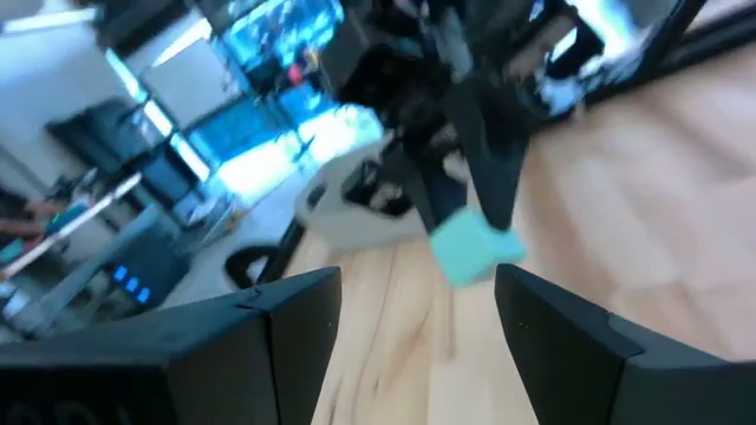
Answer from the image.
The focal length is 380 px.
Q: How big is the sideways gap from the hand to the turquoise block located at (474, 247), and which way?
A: Should be 0.032 metres to the right.
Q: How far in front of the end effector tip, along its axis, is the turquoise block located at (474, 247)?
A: 0.065 metres along the approach axis.
